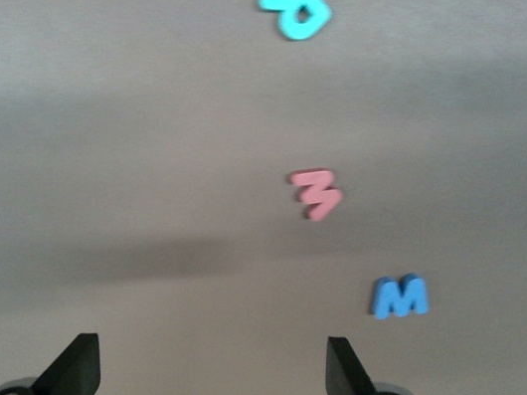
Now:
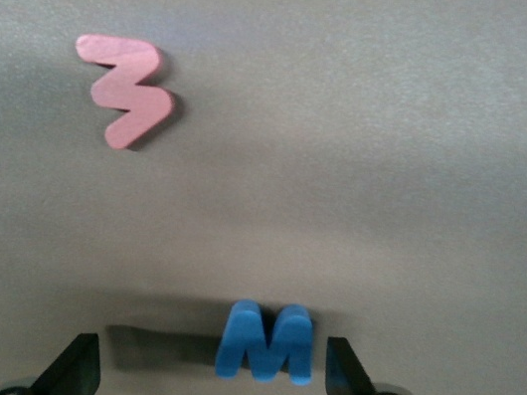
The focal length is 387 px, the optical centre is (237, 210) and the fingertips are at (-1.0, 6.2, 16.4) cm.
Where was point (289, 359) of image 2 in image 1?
[415, 302]
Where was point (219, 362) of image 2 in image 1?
[378, 312]
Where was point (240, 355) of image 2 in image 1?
[389, 306]
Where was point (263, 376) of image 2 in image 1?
[402, 313]
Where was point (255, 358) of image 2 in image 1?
[396, 306]
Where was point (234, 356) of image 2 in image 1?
[386, 307]
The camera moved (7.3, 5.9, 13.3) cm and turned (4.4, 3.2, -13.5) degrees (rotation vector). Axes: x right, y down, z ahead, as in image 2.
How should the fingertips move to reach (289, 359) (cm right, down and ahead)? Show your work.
Same point in image 1: (415, 302)
Lens distortion: small
With the camera's turn undone = (415, 302) rotated by (-4.4, -3.2, 13.5) degrees = (364, 368)
Parallax in x = 364 - 289 = 75 px
Pixels from centre = 364 - 237 = 127 px
Depth = (focal length * move right - pixels from centre * move ahead) / parallax = (387 * 7.3 - 127 * 13.3) / 75 = (2825.1 - 1689.1) / 75 = 1136 / 75 = 15.1 cm
Right of the camera = (x - centre x) * depth / focal length = (289 - 237) * 15.1 / 387 = 2.0 cm
Down from the camera = (y - centre y) * depth / focal length = (359 - 210) * 15.1 / 387 = 5.8 cm
Offset = (right, down, depth) - fingertips = (2.0, 5.8, 15.1) - (-1.0, 6.2, 16.4) = (3.0, -0.4, -1.3) cm
Would closing now pinch that exact spot? maybe
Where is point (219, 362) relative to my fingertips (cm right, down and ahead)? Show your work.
Same point in image 1: (378, 312)
Lens distortion: small
With the camera's turn undone = (378, 312) rotated by (-4.4, -3.2, 13.5) degrees = (326, 370)
Parallax in x = 326 - 219 = 107 px
Pixels from centre = 326 - 237 = 89 px
Depth = (focal length * move right - pixels from centre * move ahead) / parallax = (387 * 7.3 - 89 * 13.3) / 107 = (2825.1 - 1183.7) / 107 = 1641.4 / 107 = 15.3 cm
Right of the camera = (x - centre x) * depth / focal length = (219 - 237) * 15.3 / 387 = -0.7 cm
Down from the camera = (y - centre y) * depth / focal length = (362 - 210) * 15.3 / 387 = 6.0 cm
Offset = (right, down, depth) - fingertips = (-0.7, 6.0, 15.3) - (-1.0, 6.2, 16.4) = (0.3, -0.2, -1.1) cm
Would closing now pinch that exact spot? yes
